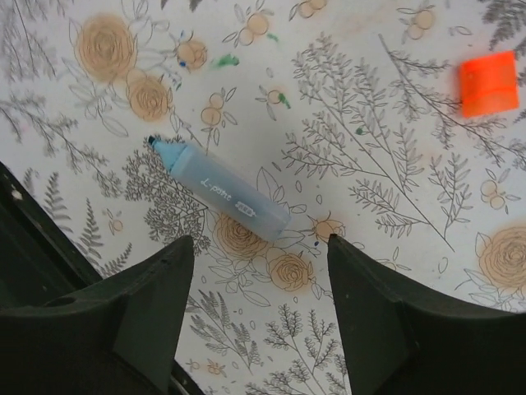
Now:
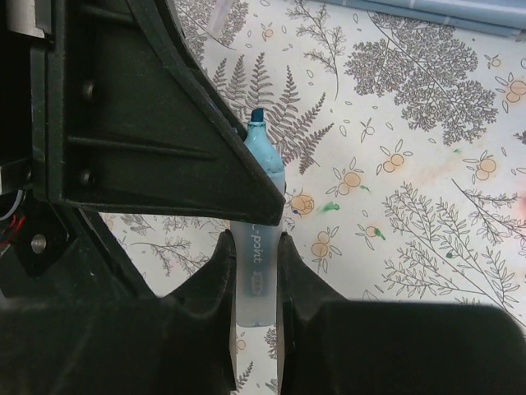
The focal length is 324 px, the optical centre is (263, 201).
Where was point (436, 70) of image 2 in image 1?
out of view
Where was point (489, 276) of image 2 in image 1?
[396, 157]
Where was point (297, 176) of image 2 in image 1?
[185, 13]
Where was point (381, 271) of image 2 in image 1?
[281, 147]
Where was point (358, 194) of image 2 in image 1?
[264, 46]
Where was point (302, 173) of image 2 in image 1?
[192, 9]
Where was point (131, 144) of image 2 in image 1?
out of view
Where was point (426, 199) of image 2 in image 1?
[344, 59]
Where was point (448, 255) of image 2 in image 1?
[358, 131]
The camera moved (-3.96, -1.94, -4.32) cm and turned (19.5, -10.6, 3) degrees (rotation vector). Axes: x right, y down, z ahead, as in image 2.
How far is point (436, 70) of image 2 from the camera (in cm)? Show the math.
Same point in image 1: out of view, so can't triangulate
Estimated depth ≈ 24.6 cm
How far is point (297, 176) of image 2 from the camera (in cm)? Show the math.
Same point in image 1: (185, 13)
Lens distortion: small
With the camera's turn undone = (185, 13) rotated by (-19.5, 10.6, -3) degrees = (247, 145)
Disparity in x = 247 - 297 = -50 px
Pixels from centre = 247 - 263 = -16 px
Depth = (focal length * move right - pixels from centre * move ahead) / disparity = (324 * (-3.96) - (-16) * (-4.32)) / (-50) = (-1283.04 - 69.12) / (-50) = -1352.16 / (-50) = 27.0 cm
